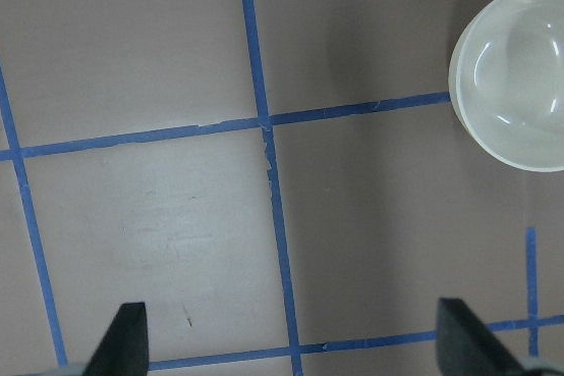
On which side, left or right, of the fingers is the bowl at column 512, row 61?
right
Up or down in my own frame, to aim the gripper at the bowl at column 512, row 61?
up
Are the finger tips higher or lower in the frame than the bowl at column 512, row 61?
lower
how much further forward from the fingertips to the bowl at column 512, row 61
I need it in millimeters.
281
